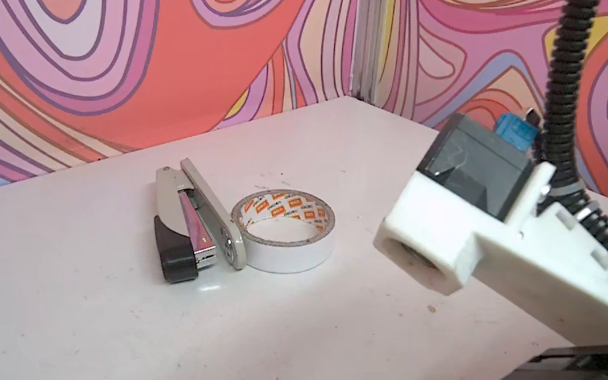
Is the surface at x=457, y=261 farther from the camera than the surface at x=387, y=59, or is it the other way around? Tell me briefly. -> The surface at x=387, y=59, by depth.
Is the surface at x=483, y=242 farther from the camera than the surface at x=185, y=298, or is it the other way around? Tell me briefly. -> The surface at x=185, y=298, by depth.
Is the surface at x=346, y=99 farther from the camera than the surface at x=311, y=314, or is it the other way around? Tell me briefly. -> The surface at x=346, y=99, by depth.
